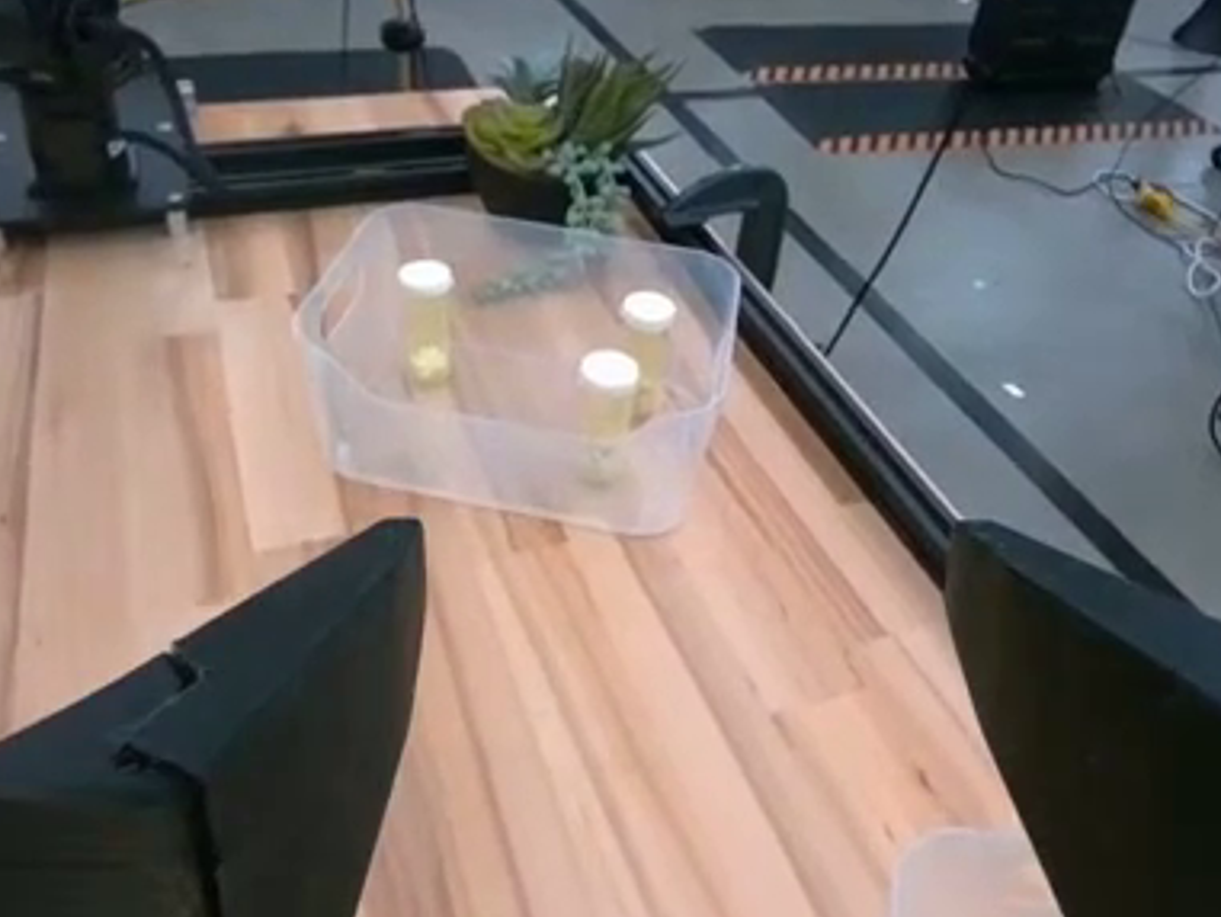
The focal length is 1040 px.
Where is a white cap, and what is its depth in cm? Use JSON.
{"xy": [648, 309], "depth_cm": 52.2}
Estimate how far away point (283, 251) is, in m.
0.657
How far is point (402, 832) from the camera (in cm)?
36.2
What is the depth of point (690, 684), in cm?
42.4
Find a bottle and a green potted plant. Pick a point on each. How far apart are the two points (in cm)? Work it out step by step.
Bottle: at (604, 363), depth ≈ 48.6 cm
Green potted plant: at (549, 133), depth ≈ 66.1 cm
Offset in the image plane ≈ 15.3 cm
Depth offset = 66.1 - 48.6 = 17.5 cm
Straight-line distance = sqrt(offset in the image plane^2 + depth offset^2) = sqrt(15.3^2 + 17.5^2) = 23.2 cm
